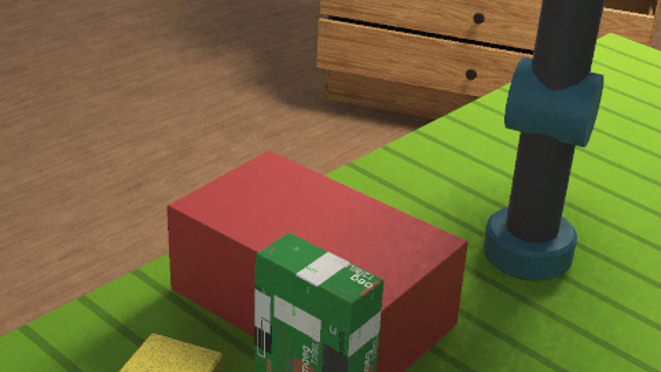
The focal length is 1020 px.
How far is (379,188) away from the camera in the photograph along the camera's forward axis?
1132mm

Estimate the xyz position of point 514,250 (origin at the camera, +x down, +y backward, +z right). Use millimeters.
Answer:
(63, -985, 180)

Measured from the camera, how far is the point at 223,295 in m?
0.917

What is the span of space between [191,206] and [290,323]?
0.202m

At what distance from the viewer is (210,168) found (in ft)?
8.120

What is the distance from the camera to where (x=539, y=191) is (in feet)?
3.157

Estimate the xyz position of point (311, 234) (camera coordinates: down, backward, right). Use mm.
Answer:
(42, -887, -16)

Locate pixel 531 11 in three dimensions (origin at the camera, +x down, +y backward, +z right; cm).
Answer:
(-41.3, -238.2, 47.4)

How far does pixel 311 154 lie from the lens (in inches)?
100.42

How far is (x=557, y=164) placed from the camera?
3.104 ft

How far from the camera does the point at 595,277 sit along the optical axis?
39.62 inches

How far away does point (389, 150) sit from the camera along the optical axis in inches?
47.46

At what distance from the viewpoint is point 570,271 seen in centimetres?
101.5
